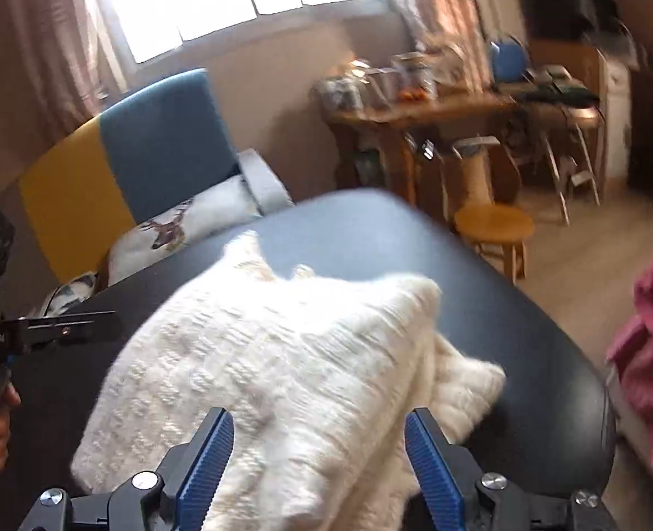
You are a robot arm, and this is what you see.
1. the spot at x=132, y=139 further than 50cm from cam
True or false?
true
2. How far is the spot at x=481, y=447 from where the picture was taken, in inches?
approximately 8.1in
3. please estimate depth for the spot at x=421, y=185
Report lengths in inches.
approximately 42.3in
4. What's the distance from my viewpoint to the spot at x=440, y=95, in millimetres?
approximately 1116mm
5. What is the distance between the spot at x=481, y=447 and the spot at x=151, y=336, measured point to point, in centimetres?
approximately 25.1cm
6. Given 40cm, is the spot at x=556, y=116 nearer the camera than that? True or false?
false
